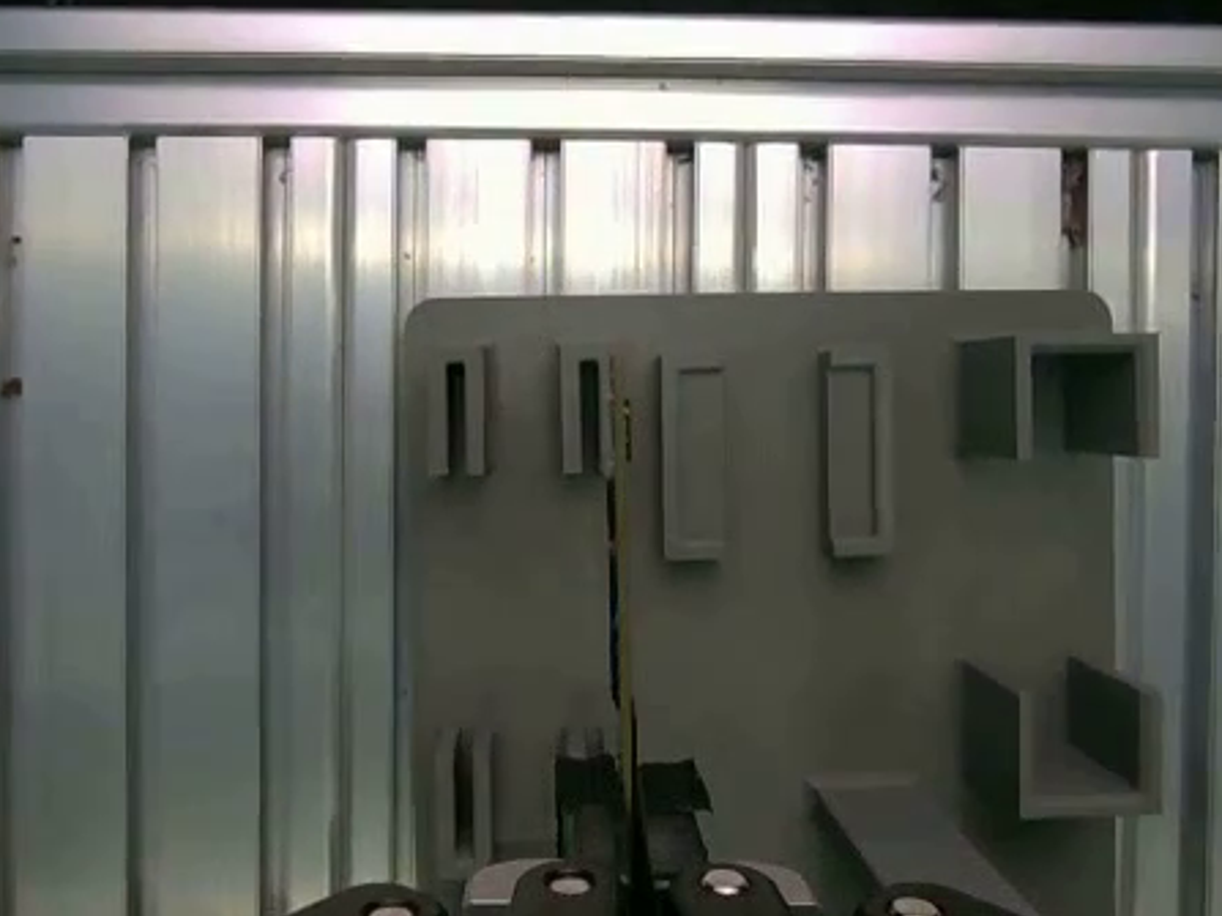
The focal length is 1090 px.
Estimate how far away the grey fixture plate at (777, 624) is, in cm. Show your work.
True size ≈ 20.9 cm
Edges: (403, 615), (1111, 615)
Apparent size = 1111 − 403 = 708 px
Depth = focal length × true size / apparent size = 1090 × 20.9 / 708 = 32.2 cm
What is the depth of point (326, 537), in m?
0.323
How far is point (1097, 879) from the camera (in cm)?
31.9
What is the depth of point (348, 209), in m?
0.323
